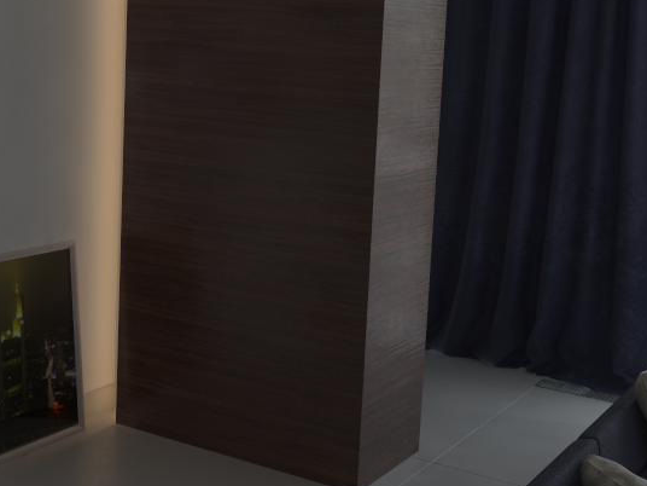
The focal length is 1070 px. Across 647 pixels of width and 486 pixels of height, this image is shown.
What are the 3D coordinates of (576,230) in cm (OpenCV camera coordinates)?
(113, -6, 474)

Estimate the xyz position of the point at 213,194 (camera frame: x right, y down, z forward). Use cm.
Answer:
(-38, -17, 370)

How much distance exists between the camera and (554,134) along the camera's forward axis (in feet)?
15.6

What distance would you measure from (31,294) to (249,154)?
2.98ft

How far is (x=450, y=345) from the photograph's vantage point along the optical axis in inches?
200

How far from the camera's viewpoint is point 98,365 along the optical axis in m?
4.13

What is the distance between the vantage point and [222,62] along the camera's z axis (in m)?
3.60

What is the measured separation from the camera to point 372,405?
357 centimetres

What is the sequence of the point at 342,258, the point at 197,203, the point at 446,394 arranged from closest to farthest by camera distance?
the point at 342,258, the point at 197,203, the point at 446,394

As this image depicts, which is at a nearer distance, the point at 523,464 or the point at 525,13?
the point at 523,464

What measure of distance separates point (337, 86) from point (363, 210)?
41 centimetres

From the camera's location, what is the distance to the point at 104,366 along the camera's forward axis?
416 centimetres

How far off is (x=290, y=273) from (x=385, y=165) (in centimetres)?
50

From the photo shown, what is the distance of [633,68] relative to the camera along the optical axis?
4.45 metres

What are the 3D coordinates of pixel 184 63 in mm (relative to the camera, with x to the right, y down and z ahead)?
(-484, -623, 3688)

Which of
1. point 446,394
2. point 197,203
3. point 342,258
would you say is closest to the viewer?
point 342,258

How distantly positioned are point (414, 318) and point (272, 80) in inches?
38.2

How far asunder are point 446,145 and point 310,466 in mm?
1891

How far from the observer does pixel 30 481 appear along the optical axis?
3.55 m

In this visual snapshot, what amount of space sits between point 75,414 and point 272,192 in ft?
3.76

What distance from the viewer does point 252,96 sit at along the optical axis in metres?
3.56

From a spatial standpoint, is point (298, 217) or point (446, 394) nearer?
point (298, 217)

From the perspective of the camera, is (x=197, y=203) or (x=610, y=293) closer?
(x=197, y=203)
